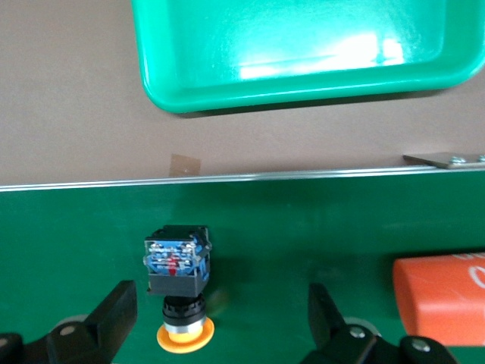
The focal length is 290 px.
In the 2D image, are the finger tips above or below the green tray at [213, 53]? Below.
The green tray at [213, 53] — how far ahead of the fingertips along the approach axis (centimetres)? 10.1 cm.
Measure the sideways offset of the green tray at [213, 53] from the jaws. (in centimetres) 1.4 cm left.
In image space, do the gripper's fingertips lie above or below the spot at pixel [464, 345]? Above.
